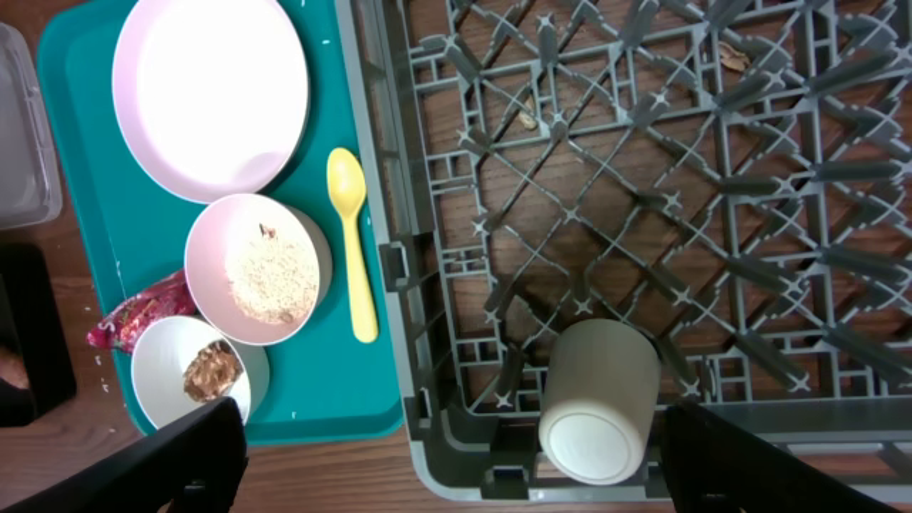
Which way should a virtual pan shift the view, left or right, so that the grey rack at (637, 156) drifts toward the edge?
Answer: left
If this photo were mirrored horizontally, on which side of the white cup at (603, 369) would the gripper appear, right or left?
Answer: right
